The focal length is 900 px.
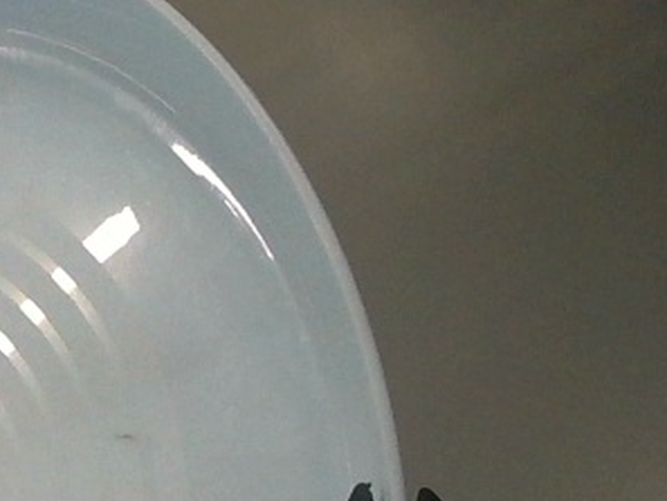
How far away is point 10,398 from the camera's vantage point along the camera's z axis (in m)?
0.130

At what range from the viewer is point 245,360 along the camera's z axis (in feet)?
0.387

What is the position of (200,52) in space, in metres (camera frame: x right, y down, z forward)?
(-0.016, -0.023, 0.106)

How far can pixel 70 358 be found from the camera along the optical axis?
5.06 inches

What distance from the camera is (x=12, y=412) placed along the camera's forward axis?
0.423 feet

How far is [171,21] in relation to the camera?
109 millimetres

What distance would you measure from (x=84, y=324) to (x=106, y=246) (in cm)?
1.2

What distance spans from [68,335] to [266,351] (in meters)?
0.033

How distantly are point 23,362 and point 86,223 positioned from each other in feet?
0.074

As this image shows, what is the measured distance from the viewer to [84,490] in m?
0.124

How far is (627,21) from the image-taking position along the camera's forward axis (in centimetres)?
127.9

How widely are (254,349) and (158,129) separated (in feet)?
0.113

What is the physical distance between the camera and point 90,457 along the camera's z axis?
0.125m

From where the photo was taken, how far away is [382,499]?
90mm

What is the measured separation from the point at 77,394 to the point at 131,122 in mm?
40

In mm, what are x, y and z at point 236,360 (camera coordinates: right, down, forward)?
(-13, 15, 119)

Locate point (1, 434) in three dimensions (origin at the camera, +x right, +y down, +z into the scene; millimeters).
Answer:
(-49, 27, 129)

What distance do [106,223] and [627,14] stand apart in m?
1.277
